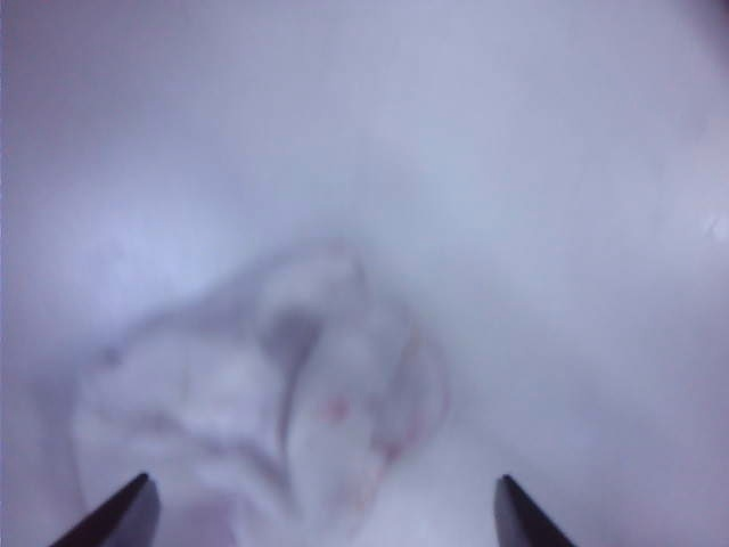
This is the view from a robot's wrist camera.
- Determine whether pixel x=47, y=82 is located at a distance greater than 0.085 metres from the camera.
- Yes.
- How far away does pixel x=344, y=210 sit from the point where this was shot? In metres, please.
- 0.139 metres.
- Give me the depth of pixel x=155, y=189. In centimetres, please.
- 13.2 centimetres.
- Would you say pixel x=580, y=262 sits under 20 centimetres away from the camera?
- Yes.
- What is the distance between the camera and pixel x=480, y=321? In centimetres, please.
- 14.4 centimetres.
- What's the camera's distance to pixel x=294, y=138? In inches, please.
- 5.4 inches.
